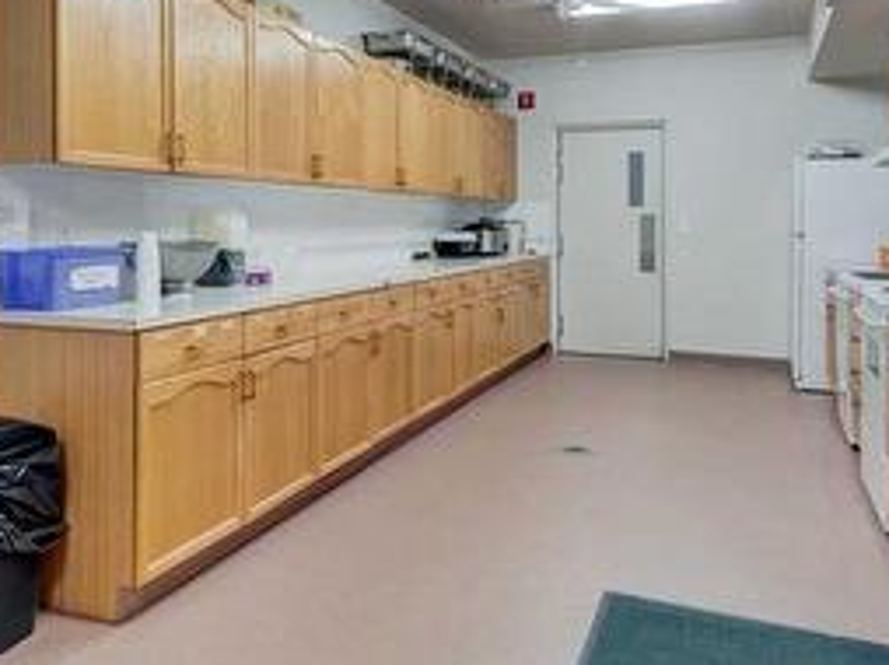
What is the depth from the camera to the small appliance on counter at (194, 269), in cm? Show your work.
Edges: (158, 249), (221, 249)
Physical size parallel to the image plane ≈ 26.3 cm
Size in the image = 221 - 158 = 63 px
Focal length ≈ 840 px
Depth = focal length · physical size / size in the image = 840 · 26.3 / 63 = 350.7 cm
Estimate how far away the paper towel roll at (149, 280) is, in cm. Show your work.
Edges: (148, 232), (148, 317)
Physical size parallel to the image plane ≈ 30.0 cm
Size in the image = 317 - 232 = 85 px
Depth = focal length · physical size / size in the image = 840 · 30.0 / 85 = 296.5 cm
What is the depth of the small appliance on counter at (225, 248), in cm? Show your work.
Edges: (219, 209), (219, 286)
Physical size parallel to the image plane ≈ 33.5 cm
Size in the image = 286 - 209 = 77 px
Depth = focal length · physical size / size in the image = 840 · 33.5 / 77 = 365.5 cm
